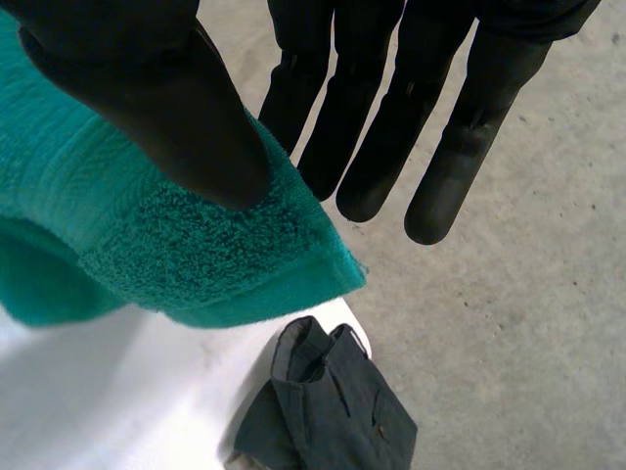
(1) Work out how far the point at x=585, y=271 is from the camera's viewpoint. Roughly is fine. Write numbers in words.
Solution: twenty-five inches
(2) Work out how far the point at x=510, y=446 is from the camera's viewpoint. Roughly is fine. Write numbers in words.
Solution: thirty inches
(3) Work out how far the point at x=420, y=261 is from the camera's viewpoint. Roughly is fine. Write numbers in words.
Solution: twenty-nine inches
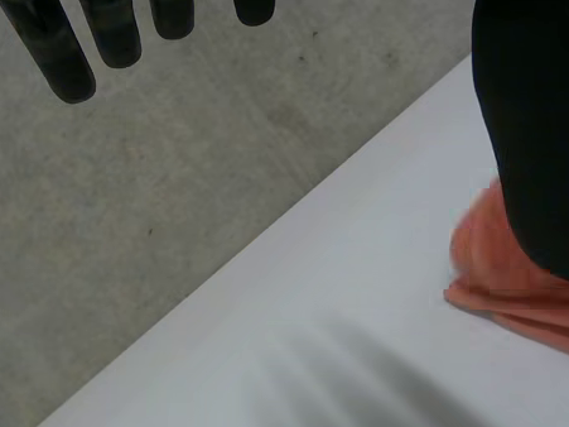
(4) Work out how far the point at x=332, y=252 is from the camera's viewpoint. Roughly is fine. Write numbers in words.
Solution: nineteen inches
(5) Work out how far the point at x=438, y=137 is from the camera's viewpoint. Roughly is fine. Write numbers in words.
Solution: twenty-two inches
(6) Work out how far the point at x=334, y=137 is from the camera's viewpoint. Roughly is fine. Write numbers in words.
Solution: twenty-eight inches
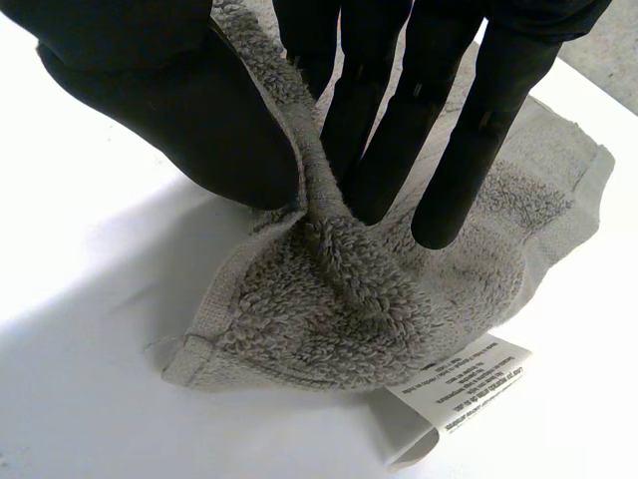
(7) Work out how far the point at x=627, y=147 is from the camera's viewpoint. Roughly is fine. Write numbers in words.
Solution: sixteen inches
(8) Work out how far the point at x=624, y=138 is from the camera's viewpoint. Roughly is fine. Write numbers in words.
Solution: sixteen inches
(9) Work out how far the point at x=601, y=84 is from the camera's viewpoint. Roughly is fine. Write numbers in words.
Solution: twenty-one inches
